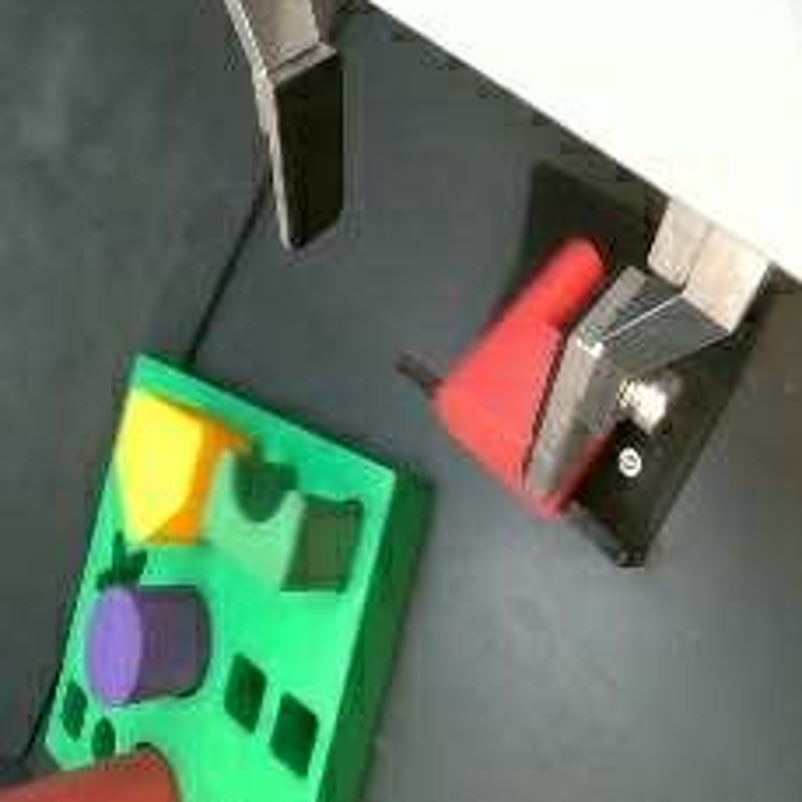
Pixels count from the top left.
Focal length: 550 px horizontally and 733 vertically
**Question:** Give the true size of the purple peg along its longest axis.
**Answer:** 65mm

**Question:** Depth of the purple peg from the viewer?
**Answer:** 294mm

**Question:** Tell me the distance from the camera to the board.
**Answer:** 297mm

